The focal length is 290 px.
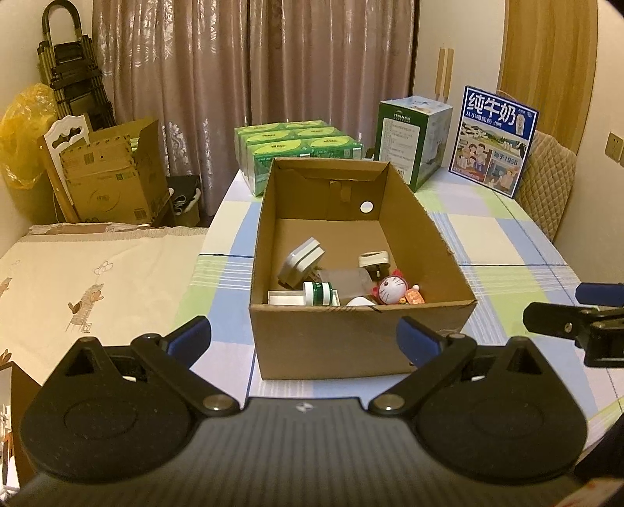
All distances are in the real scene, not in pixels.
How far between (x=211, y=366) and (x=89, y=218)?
45.71 inches

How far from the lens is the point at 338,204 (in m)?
0.552

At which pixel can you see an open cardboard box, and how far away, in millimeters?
(350, 339), 259 millimeters

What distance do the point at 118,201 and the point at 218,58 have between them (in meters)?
0.934

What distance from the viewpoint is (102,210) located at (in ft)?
3.395

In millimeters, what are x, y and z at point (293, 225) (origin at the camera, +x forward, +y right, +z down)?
(558, -21, -41)

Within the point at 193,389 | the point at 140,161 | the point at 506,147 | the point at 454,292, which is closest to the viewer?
the point at 193,389

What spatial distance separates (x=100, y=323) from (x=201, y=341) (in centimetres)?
78.7

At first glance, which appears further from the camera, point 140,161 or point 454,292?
point 140,161

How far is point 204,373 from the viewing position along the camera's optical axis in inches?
12.36

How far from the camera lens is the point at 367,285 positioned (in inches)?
16.18

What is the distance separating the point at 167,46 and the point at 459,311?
5.858ft

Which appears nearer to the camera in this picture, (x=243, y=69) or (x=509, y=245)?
(x=509, y=245)

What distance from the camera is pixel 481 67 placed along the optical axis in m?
0.716

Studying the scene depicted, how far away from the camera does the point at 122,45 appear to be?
1.179 meters

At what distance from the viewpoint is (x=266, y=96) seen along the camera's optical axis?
55.37 inches

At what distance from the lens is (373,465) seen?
4.1 centimetres

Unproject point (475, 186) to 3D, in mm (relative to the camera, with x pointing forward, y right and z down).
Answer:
(750, 507, -180)
